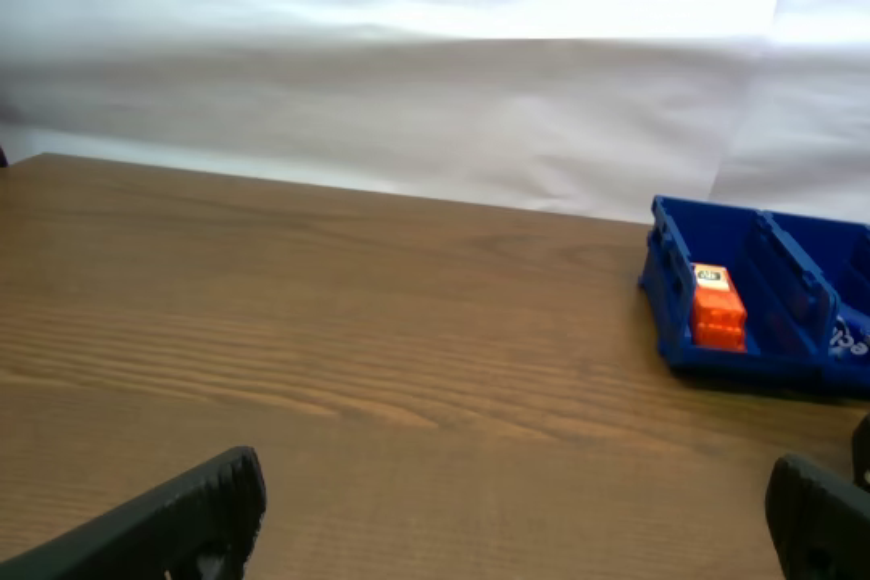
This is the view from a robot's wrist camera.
Looking down the gripper's axis, the fingertips are behind the orange candy at [719, 306] by 0.287 meters.
The left-right offset of the tray at [774, 363] with respect to the end effector is 0.175 meters to the right.
In the photo, the orange candy at [719, 306] is found to the right of the gripper.
